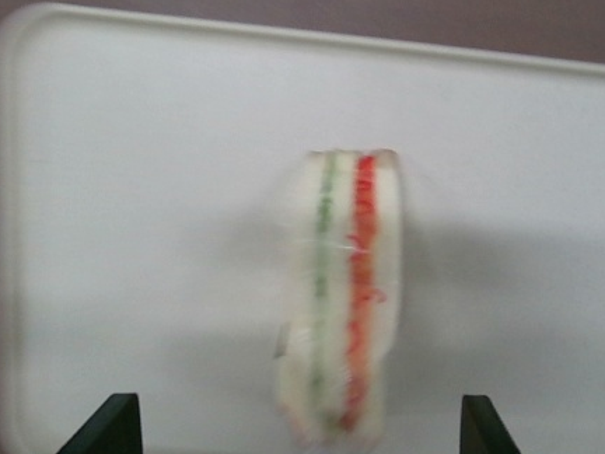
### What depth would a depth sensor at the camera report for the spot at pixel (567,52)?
I'd say 0.275 m.

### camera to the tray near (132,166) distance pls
0.304 m.

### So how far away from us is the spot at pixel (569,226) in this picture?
That's 0.292 m.

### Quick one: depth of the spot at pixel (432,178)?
About 0.293 m from the camera.

